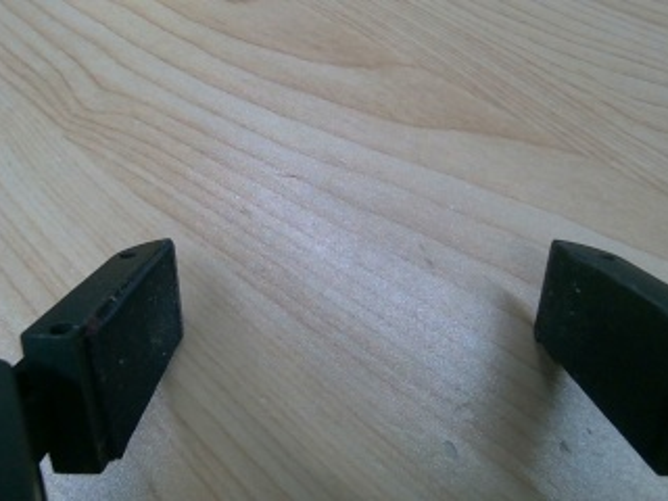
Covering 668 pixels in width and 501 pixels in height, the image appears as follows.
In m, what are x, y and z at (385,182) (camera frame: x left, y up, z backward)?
(-0.014, 0.018, -0.121)

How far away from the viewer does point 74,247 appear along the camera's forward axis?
0.361ft

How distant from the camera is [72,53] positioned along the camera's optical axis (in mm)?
140

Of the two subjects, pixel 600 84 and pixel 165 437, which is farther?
pixel 600 84

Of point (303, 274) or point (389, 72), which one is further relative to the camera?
point (389, 72)

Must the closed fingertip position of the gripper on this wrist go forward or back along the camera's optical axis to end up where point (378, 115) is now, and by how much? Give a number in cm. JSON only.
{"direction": "forward", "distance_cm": 1.9}

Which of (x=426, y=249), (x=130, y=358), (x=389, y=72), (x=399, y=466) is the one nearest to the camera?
(x=130, y=358)

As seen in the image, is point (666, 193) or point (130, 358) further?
point (666, 193)

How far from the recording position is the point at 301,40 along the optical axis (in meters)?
0.145

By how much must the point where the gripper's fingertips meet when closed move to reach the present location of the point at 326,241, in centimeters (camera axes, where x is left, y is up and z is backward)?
(0.7, 0.9, 0.0)

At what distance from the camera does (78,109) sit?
13.0 cm

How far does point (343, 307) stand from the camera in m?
0.105

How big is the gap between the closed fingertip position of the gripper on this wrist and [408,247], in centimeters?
1.5

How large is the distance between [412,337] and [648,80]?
0.113 metres

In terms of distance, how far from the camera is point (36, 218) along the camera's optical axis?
0.372 feet

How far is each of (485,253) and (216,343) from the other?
0.222ft

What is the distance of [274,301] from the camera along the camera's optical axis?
106mm

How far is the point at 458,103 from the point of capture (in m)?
0.134

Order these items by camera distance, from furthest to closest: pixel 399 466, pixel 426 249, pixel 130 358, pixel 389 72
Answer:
pixel 389 72, pixel 426 249, pixel 399 466, pixel 130 358

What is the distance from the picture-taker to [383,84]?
0.449 feet

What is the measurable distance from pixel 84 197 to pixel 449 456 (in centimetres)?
10.8

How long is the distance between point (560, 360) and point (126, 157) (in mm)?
117

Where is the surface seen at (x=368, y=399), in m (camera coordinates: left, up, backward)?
(-0.007, -0.032, -0.096)

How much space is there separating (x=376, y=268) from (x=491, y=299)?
28 millimetres

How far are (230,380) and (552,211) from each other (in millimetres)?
90

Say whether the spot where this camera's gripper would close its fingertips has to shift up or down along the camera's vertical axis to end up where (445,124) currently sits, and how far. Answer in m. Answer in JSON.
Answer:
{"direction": "up", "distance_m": 0.043}

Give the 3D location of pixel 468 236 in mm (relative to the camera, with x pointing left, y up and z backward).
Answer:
(-34, 3, -114)
